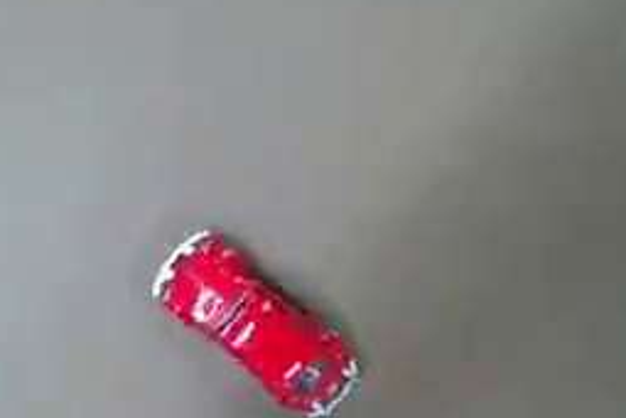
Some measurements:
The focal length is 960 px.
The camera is 50.6 cm above the table.
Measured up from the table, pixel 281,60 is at 0.0 cm.
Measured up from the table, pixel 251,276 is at 2.0 cm.
